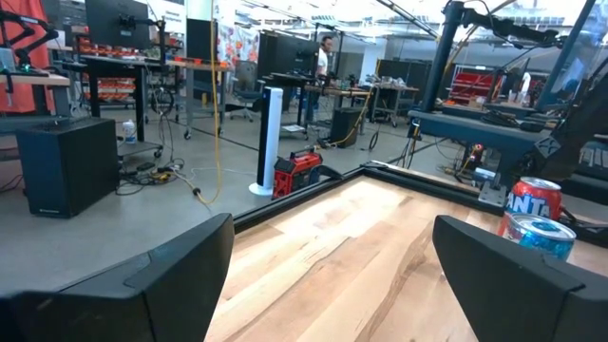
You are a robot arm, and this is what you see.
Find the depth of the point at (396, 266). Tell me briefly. The depth is 44.3 centimetres.
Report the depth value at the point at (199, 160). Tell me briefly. Estimated at 324.5 centimetres.
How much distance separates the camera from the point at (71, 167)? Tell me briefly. The camera is 184.2 centimetres from the point at (71, 167).
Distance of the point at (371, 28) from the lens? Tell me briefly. It's roughly 512.2 centimetres from the lens.
